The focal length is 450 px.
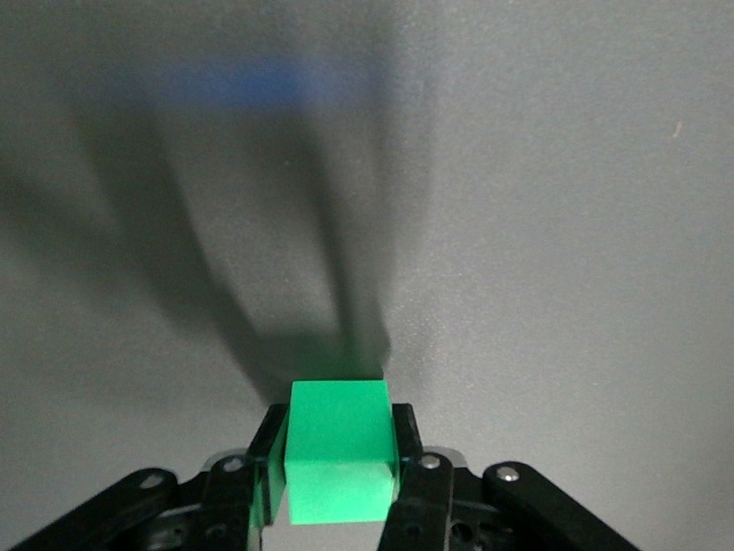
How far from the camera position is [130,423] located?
0.158 metres

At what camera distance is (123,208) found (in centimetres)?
11.6

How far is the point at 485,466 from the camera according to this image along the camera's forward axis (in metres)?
0.201

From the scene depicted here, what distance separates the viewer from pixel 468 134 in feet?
0.383

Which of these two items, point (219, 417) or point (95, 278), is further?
point (219, 417)

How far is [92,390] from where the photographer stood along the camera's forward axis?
0.148 meters

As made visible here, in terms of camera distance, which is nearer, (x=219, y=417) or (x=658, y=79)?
(x=658, y=79)

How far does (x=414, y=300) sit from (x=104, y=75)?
0.101m

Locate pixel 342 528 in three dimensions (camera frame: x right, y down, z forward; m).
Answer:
(-0.014, 0.120, 0.214)

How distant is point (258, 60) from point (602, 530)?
125 mm

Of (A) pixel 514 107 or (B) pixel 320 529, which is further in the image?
(B) pixel 320 529

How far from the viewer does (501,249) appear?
0.138 meters

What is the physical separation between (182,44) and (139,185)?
0.037m

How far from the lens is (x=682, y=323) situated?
0.546ft

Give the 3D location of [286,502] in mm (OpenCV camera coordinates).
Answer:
(-37, 98, 196)

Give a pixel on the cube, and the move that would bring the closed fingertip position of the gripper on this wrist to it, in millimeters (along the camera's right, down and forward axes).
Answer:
(338, 448), offset (1, -11, -30)

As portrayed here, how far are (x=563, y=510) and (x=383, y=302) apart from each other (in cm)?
7.4

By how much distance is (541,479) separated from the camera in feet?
0.354
